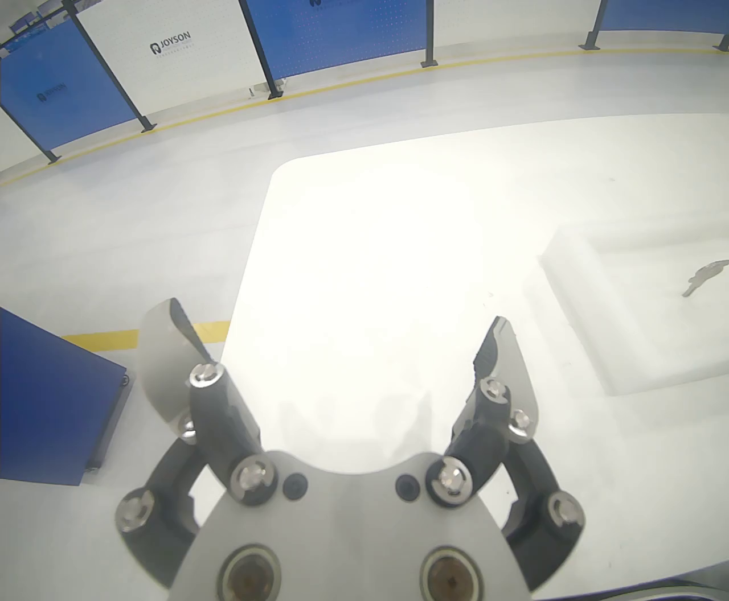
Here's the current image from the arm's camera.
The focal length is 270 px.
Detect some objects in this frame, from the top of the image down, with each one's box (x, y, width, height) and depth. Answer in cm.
blue partition panel: [248, 0, 178, 79]; 225.0 cm
white partition panel: [79, 0, 186, 114]; 228.1 cm
white partition panel: [434, 0, 166, 46]; 215.7 cm
gray metal part: [490, 317, 49, 126]; 9.7 cm

